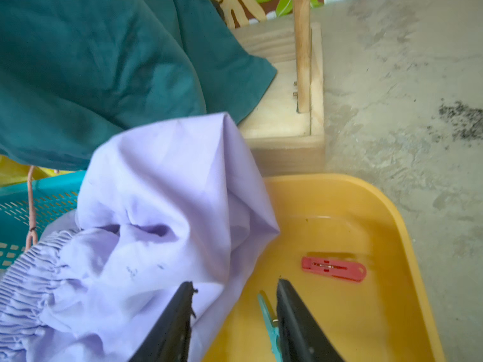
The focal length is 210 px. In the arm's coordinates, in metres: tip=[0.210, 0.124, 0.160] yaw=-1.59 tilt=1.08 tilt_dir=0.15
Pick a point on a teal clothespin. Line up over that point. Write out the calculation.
Teal clothespin: pixel (267, 318)
Spot straight below the gripper: (278, 311)
Offset right in the image: about -0.011 m
Offset up in the image: about -0.005 m
Image right, in the arm's axes = (cos(yaw), sin(yaw)) = (cos(-1.59), sin(-1.59)) = (-0.019, -1.000)
Image up, in the arm's axes = (-sin(yaw), cos(yaw)) = (1.000, -0.019)
Move = offset right * image right + offset up * image up = -0.011 * (-0.019, -1.000) + (-0.005) * (1.000, -0.019) = (-0.005, 0.011) m
New position = tip + move = (0.210, 0.124) + (-0.005, 0.011) = (0.205, 0.135) m
Length of the move = sqrt((-0.005)^2 + 0.011^2) = 0.012 m
Lined up already (within 0.02 m)? 0.012 < 0.02, so yes
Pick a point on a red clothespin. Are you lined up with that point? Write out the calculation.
Red clothespin: pixel (333, 269)
Spot straight below the gripper: (278, 311)
Offset right in the image: about 0.057 m
Offset up in the image: about 0.032 m
Image right, in the arm's axes = (cos(yaw), sin(yaw)) = (cos(-1.59), sin(-1.59)) = (-0.019, -1.000)
Image up, in the arm's axes = (-sin(yaw), cos(yaw)) = (1.000, -0.019)
Move = offset right * image right + offset up * image up = 0.057 * (-0.019, -1.000) + 0.032 * (1.000, -0.019) = (0.031, -0.058) m
New position = tip + move = (0.210, 0.124) + (0.031, -0.058) = (0.241, 0.066) m
Length of the move = sqrt(0.031^2 + (-0.058)^2) = 0.066 m
Lined up (within 0.02 m)? 0.066 >= 0.02, so no
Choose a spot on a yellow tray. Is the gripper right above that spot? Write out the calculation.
Yellow tray: pixel (390, 212)
Spot straight below the gripper: (278, 311)
Offset right in the image: about 0.103 m
Offset up in the image: about 0.060 m
Image right, in the arm's axes = (cos(yaw), sin(yaw)) = (cos(-1.59), sin(-1.59)) = (-0.019, -1.000)
Image up, in the arm's axes = (-sin(yaw), cos(yaw)) = (1.000, -0.019)
Move = offset right * image right + offset up * image up = 0.103 * (-0.019, -1.000) + 0.060 * (1.000, -0.019) = (0.058, -0.104) m
New position = tip + move = (0.210, 0.124) + (0.058, -0.104) = (0.268, 0.020) m
Length of the move = sqrt(0.058^2 + (-0.104)^2) = 0.119 m
Lined up (within 0.02 m)? 0.119 >= 0.02, so no
